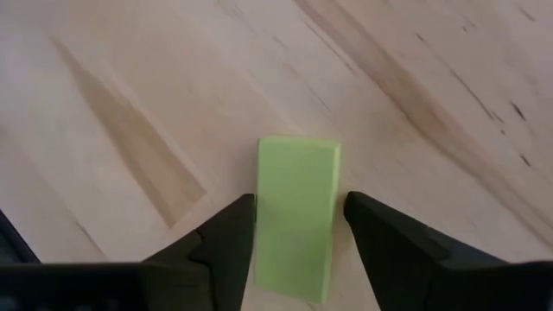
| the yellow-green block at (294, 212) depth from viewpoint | 9.6 cm |
